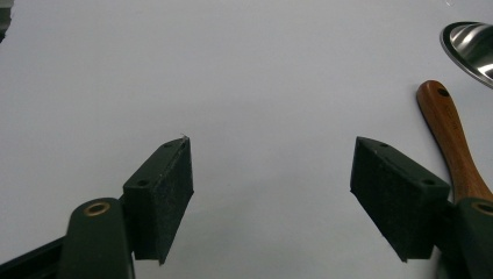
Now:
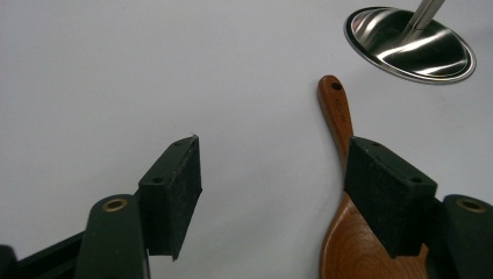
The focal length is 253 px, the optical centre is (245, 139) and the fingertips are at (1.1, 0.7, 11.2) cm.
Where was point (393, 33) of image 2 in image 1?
out of view
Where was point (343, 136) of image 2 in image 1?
[456, 144]
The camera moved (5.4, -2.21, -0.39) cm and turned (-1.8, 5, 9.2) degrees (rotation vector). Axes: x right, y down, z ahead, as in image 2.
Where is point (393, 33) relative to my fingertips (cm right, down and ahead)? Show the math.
In image 1: out of view, so can't triangulate
Depth by eye: about 27.7 cm
Right of the camera: about 16.5 cm
Down from the camera: about -11.8 cm
Offset = (right, down, depth) - fingertips = (16.5, -11.8, 27.7) - (1.1, 0.7, 11.2) = (15.4, -12.5, 16.5) cm
Between the fingers? no
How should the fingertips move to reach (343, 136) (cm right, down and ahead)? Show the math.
In image 1: (456, 144)
Lens distortion: small
Without the rotation = (456, 144) rotated by (1.8, -5, -9.2) degrees = (419, 106)
Parallax in x = 419 - 343 = 76 px
Pixels from centre = 419 - 245 = 174 px
Depth = (focal length * move right - pixels from centre * move ahead) / parallax = (253 * 5.4 - 174 * (-0.39)) / 76 = (1366.2 - (-67.86)) / 76 = 1434.06 / 76 = 18.9 cm
Right of the camera = (x - centre x) * depth / focal length = (343 - 245) * 18.9 / 253 = 7.3 cm
Down from the camera = (y - centre y) * depth / focal length = (136 - 139) * 18.9 / 253 = -0.2 cm
Offset = (right, down, depth) - fingertips = (7.3, -0.2, 18.9) - (1.1, 0.7, 11.2) = (6.2, -0.9, 7.7) cm
Between the fingers? no
